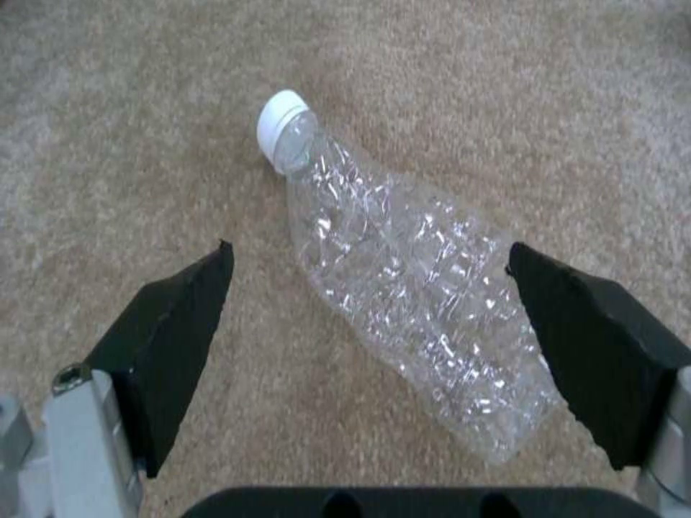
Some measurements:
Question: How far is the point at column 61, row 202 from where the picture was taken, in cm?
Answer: ~21.9cm

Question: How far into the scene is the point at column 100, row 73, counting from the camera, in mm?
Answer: ~266mm

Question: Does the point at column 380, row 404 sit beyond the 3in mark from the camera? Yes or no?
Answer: yes

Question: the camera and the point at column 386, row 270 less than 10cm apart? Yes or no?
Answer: no

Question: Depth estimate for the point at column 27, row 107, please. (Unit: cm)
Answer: ~24.9cm

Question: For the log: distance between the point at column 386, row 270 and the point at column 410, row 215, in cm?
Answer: ~3.4cm

